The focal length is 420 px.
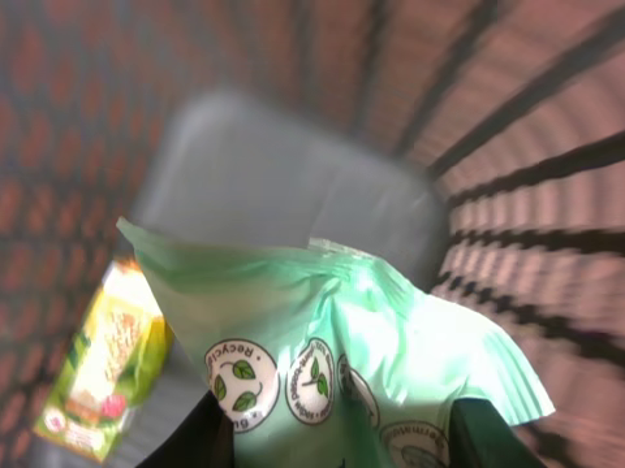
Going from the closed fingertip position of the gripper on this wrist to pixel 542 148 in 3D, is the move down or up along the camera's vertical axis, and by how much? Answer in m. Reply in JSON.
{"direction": "up", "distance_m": 0.071}

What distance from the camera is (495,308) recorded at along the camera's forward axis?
0.204 meters

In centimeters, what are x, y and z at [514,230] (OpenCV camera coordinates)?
(10.3, -0.2, 21.0)

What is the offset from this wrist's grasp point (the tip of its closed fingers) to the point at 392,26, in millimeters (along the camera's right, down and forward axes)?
(29, -118, 75)

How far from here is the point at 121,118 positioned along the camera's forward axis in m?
0.271

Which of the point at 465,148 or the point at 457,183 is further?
the point at 457,183

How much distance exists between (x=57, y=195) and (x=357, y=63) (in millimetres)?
185

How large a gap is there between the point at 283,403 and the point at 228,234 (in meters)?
0.267

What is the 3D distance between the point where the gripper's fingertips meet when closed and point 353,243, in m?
0.229

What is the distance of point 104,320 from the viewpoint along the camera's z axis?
29.4 cm

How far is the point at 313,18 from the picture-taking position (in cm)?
19.1

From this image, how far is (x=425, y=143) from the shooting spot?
259 mm

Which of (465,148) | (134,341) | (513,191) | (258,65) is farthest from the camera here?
(134,341)

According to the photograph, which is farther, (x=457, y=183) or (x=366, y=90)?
(x=457, y=183)

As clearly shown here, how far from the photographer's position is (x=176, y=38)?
10.00 inches

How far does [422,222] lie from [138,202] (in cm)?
21.3

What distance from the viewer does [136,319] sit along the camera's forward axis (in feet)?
0.985

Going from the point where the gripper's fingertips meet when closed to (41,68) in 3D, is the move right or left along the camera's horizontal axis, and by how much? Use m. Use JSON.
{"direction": "left", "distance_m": 0.131}

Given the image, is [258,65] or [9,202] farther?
[258,65]

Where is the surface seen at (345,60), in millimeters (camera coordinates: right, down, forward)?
(17, -88, 214)

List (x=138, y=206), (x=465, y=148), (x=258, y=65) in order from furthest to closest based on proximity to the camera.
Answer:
1. (x=138, y=206)
2. (x=258, y=65)
3. (x=465, y=148)

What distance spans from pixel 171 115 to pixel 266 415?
28.9 cm

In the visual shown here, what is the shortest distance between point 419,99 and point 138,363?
9.93 inches

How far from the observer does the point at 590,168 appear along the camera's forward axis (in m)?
0.157

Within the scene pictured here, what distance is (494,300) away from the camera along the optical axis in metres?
0.209

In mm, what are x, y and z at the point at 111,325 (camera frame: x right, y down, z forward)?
(-137, 63, 295)

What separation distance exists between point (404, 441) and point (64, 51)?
23.5 centimetres
